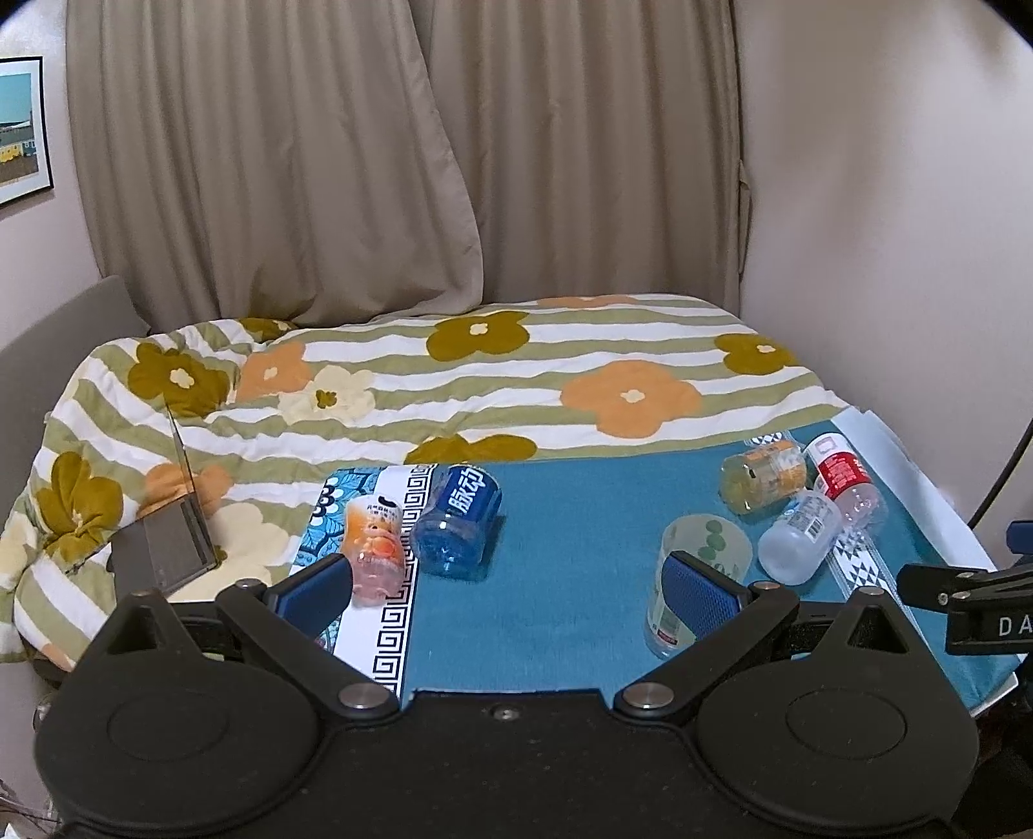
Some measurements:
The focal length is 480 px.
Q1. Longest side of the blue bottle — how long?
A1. 103 mm

